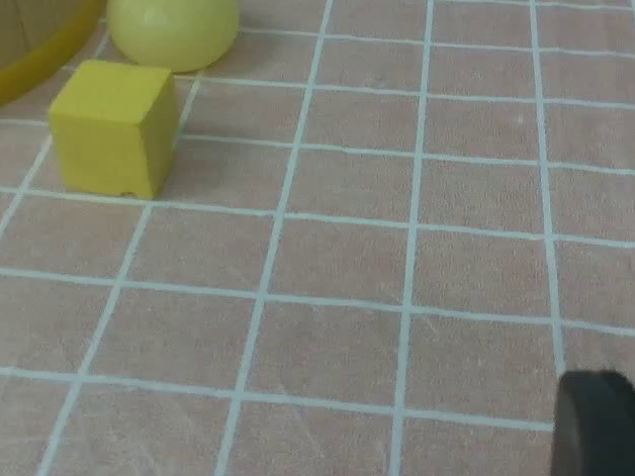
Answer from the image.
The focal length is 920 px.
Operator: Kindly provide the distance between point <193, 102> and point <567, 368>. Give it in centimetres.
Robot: roughly 19.0 centimeters
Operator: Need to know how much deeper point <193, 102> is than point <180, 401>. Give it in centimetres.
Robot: Around 10.8 centimeters deeper.
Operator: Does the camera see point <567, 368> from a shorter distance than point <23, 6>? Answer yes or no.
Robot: yes
